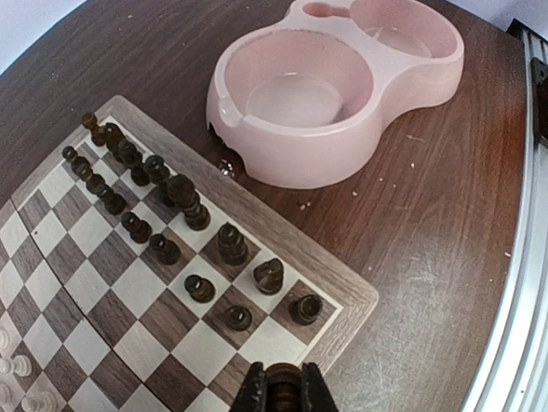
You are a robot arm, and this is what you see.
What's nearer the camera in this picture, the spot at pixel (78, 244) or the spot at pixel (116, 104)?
the spot at pixel (78, 244)

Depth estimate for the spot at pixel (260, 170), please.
around 23.8cm

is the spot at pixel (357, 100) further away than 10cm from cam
yes

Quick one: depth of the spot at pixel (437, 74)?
around 25.3cm

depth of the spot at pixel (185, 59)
around 31.5cm

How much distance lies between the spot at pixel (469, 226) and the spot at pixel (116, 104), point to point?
around 33.3cm

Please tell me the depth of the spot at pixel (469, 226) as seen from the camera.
around 23.2cm

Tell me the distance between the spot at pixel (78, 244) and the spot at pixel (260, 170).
around 15.0cm

